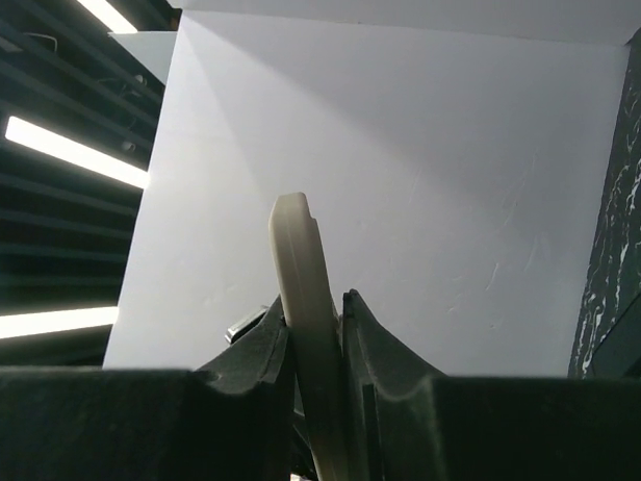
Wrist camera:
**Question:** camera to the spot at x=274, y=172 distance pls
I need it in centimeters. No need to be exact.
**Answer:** Maybe 90 cm.

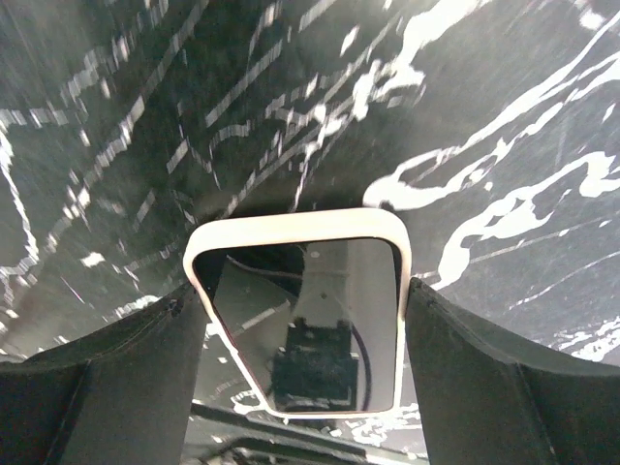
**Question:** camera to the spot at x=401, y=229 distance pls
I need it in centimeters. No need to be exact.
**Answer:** Maybe 13 cm.

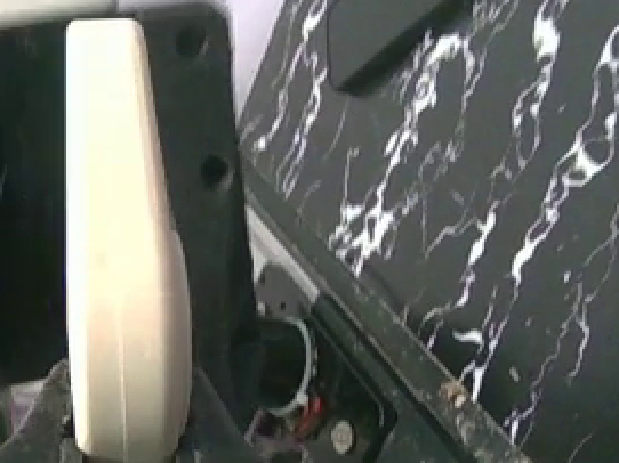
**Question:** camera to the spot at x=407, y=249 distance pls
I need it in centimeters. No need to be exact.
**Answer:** Maybe 55 cm.

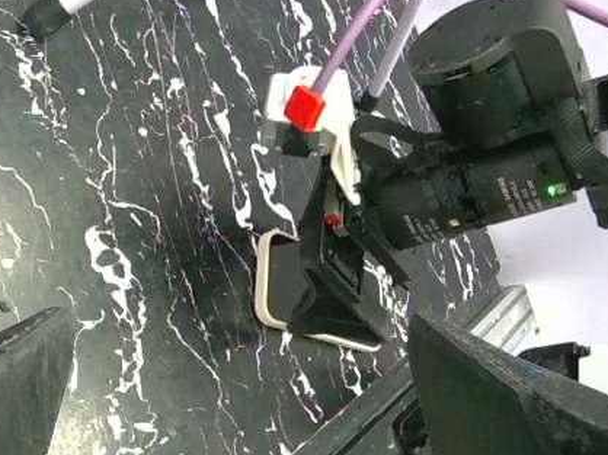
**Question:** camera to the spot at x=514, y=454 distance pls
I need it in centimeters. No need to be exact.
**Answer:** Maybe 9 cm.

